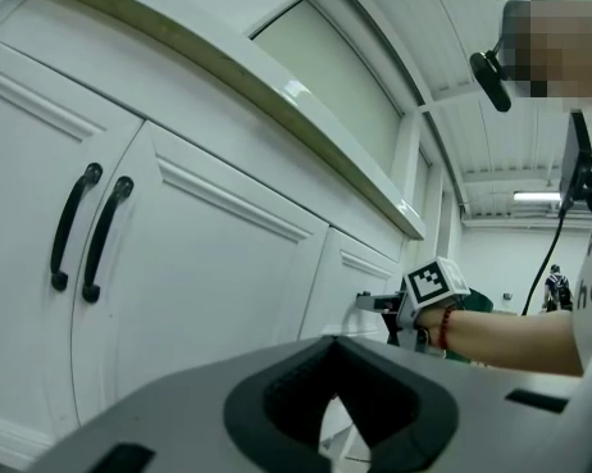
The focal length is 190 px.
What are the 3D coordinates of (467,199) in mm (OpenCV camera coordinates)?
(3343, -793, 2870)

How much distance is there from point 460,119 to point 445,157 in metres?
0.687

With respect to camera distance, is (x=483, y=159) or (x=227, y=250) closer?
(x=227, y=250)

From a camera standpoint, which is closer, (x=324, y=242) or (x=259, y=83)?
(x=259, y=83)

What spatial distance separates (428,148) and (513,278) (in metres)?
3.241

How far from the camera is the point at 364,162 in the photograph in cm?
31.9

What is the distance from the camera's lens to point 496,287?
8.225 feet

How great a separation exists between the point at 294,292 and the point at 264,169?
0.605 ft

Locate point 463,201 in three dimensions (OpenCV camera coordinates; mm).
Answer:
(3346, -755, 2982)

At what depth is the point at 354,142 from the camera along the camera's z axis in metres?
0.301

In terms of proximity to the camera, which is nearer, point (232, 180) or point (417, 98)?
point (232, 180)

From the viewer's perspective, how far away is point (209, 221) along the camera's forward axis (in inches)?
8.77

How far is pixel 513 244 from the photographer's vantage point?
245.3 centimetres

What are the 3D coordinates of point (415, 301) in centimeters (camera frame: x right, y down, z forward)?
(17.5, 9.9, 24.1)

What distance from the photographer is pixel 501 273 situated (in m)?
2.506

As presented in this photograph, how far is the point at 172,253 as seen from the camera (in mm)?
200

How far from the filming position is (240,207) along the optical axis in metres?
0.242

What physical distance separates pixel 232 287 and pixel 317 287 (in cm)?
14.2

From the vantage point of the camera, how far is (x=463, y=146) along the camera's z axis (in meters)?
2.077

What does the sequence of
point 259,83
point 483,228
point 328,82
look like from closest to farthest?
point 259,83 < point 328,82 < point 483,228

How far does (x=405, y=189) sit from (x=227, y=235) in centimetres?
175.7

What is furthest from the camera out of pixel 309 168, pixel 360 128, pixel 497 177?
pixel 497 177

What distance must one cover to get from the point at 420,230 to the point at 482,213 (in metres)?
4.735
